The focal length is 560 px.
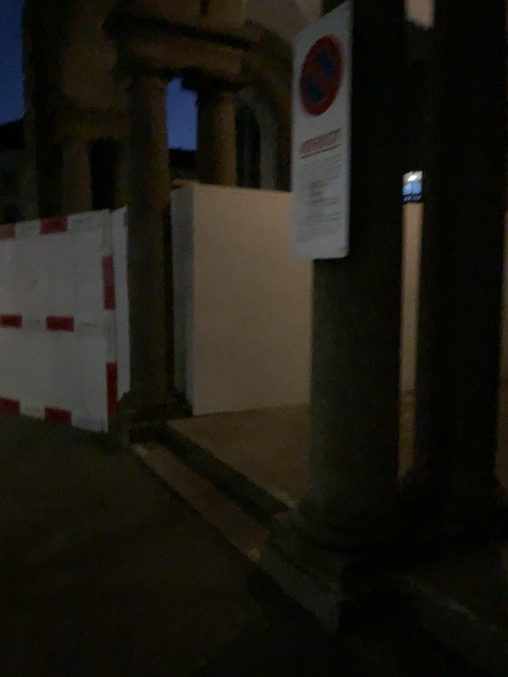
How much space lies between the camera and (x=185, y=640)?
7.56 feet

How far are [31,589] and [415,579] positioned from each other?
179 cm

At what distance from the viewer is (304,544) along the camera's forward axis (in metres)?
2.58

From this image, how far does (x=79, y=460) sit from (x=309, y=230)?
3.07m

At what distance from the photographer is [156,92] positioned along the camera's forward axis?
16.3 ft

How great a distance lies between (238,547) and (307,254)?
65.2 inches

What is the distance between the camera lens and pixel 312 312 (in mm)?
2551

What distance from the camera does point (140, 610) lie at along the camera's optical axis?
252 cm

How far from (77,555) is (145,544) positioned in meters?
0.37

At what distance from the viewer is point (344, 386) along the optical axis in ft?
8.05

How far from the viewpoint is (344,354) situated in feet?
8.02

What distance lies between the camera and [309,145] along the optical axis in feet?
8.15

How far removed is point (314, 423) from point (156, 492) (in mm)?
1750

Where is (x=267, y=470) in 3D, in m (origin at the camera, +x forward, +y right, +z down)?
(3.79, 0.10, 0.94)

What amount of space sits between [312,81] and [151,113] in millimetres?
2865

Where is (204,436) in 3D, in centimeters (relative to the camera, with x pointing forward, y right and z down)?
(470, -41, 88)

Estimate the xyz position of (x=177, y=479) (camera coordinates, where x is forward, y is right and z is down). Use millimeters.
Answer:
(4105, -551, 1075)

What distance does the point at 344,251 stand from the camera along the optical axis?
2381 mm
